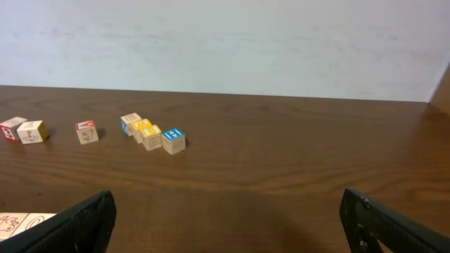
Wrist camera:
- the numeral block at 174,138 offset from gripper (L/R): left 8.2 cm
- the numeral block at 174,138 distance along gripper axis: 25.9 cm
